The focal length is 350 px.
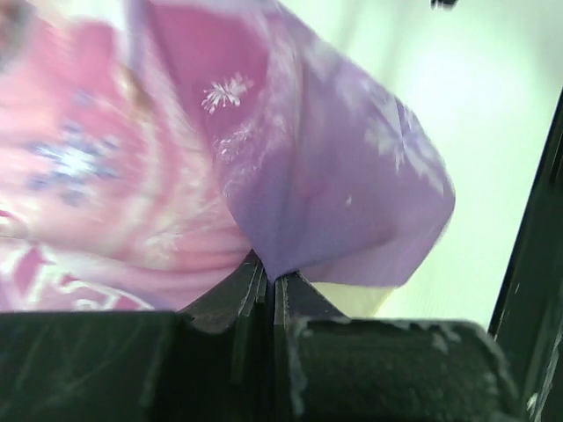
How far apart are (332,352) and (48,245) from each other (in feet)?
1.236

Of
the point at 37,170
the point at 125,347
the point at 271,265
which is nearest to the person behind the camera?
the point at 125,347

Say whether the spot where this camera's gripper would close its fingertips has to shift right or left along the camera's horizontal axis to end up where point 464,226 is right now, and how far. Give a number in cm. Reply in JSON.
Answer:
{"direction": "right", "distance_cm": 20.4}

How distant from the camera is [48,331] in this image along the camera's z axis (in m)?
0.035

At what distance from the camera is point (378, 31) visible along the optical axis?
396 mm

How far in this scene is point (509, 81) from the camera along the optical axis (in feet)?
1.319

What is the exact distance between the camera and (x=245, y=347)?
68 millimetres

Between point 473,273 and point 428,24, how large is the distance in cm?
29.1

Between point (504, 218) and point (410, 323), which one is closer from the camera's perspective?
point (410, 323)

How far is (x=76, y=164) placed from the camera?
0.341 meters

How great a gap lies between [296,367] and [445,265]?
14.84 inches

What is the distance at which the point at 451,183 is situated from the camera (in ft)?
1.240

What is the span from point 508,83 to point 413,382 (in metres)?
0.480

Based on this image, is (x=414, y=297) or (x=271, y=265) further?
(x=414, y=297)

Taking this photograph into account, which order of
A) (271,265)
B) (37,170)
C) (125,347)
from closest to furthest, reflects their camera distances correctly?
(125,347), (271,265), (37,170)

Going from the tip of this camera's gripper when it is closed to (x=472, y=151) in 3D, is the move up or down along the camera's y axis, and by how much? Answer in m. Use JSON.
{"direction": "up", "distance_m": 0.085}

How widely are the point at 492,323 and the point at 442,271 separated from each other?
0.075 meters

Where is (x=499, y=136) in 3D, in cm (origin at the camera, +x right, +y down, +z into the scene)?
(25.0, -8.7, 39.1)

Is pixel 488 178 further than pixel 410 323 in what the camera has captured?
Yes

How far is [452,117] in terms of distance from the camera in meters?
0.389

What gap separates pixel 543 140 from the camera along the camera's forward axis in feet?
1.296

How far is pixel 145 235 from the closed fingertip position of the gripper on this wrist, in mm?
225

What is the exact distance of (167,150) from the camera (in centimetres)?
34.3

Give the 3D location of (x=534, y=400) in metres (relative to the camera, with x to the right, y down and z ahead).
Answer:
(0.260, 0.192, 0.349)

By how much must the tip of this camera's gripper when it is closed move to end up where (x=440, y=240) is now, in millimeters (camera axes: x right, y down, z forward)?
(175, 13, 218)

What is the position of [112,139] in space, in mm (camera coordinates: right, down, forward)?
(-167, -73, 344)

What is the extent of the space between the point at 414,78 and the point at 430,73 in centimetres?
2.1
